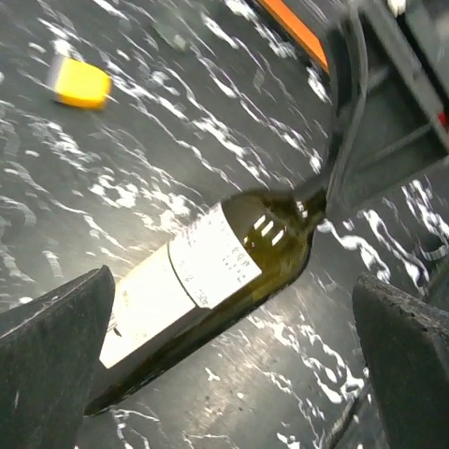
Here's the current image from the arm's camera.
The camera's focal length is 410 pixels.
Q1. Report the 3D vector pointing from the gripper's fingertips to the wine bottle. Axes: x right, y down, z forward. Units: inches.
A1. (0.1, 0.0, 3.8)

